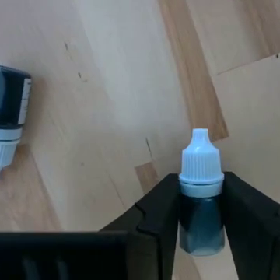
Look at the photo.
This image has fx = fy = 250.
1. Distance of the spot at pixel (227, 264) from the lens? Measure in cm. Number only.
10.3
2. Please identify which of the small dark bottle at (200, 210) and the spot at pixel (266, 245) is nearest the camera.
spot at pixel (266, 245)
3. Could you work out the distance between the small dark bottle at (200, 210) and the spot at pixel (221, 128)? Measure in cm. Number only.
3.2
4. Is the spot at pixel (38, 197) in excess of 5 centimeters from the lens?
Yes
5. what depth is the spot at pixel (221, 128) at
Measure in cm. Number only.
9.5
